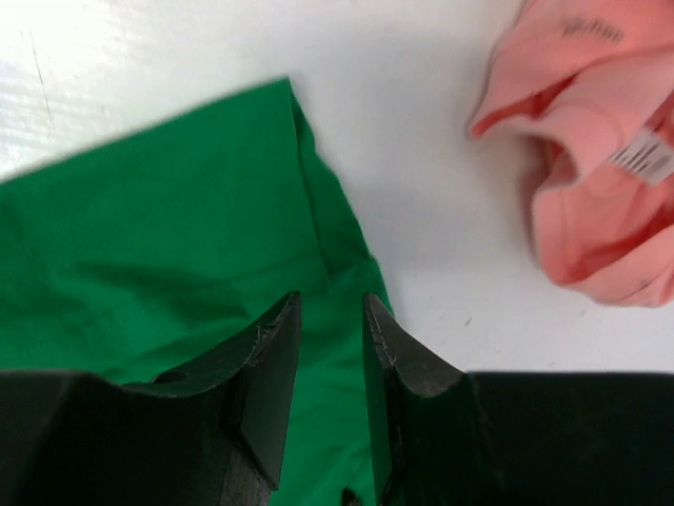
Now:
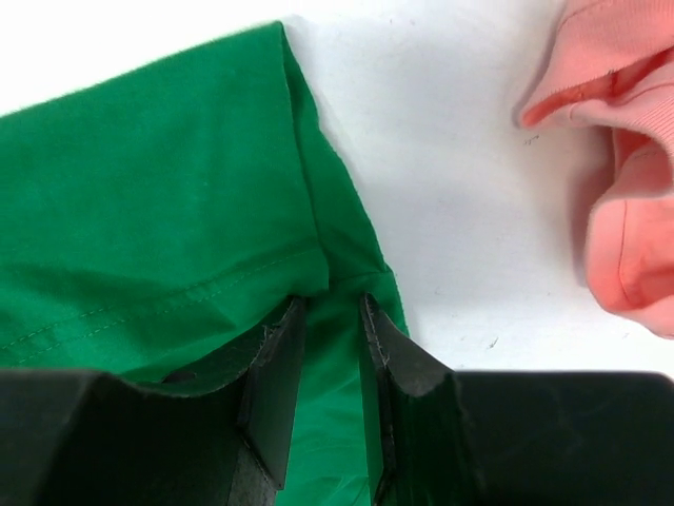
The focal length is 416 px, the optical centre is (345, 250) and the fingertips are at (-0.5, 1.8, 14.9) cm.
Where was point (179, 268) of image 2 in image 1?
[210, 264]
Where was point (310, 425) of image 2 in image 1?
[314, 399]
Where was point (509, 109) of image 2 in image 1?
[461, 125]
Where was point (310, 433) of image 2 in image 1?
[315, 407]
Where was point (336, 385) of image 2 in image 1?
[336, 355]
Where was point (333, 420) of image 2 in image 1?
[335, 392]
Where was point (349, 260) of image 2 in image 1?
[341, 255]
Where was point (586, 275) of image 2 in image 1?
[537, 257]
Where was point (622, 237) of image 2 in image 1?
[564, 224]
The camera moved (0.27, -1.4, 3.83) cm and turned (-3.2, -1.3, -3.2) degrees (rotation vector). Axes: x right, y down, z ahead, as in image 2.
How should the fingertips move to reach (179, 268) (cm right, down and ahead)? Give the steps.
Same point in image 1: (210, 264)
Lens distortion: small
Corrected for the turn = (210, 264) rotated by (3.2, 1.3, 3.2) degrees = (220, 234)
Shift in x = 220 - 179 = 41 px
Pixels from centre = 220 - 345 = -125 px
Depth = (focal length * move right - pixels from centre * move ahead) / shift = (416 * 0.27 - (-125) * 3.83) / 41 = (112.32 - (-478.75)) / 41 = 591.07 / 41 = 14.4 cm
Right of the camera = (x - centre x) * depth / focal length = (179 - 345) * 14.4 / 416 = -5.7 cm
Down from the camera = (y - centre y) * depth / focal length = (268 - 250) * 14.4 / 416 = 0.6 cm
From the fingertips = (right, down, depth) - fingertips = (-5.7, 0.6, 14.4) - (-0.5, 1.8, 14.9) = (-5.2, -1.2, -0.5) cm
If I closed now, would that point be between the fingertips? no
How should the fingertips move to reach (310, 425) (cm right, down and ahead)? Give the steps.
Same point in image 1: (314, 399)
Lens distortion: small
Corrected for the turn = (314, 399) rotated by (3.2, 1.3, 3.2) degrees = (316, 371)
Shift in y = 371 - 425 = -54 px
Pixels from centre = 371 - 250 = 121 px
Depth = (focal length * move down - pixels from centre * move ahead) / shift = (416 * (-1.4) - 121 * 3.83) / (-54) = (-582.4 - 463.43) / (-54) = -1045.83 / (-54) = 19.4 cm
Right of the camera = (x - centre x) * depth / focal length = (310 - 345) * 19.4 / 416 = -1.6 cm
Down from the camera = (y - centre y) * depth / focal length = (425 - 250) * 19.4 / 416 = 8.2 cm
From the fingertips = (right, down, depth) - fingertips = (-1.6, 8.2, 19.4) - (-0.5, 1.8, 14.9) = (-1.1, 6.4, 4.5) cm
If I closed now, would that point be between the fingertips? no
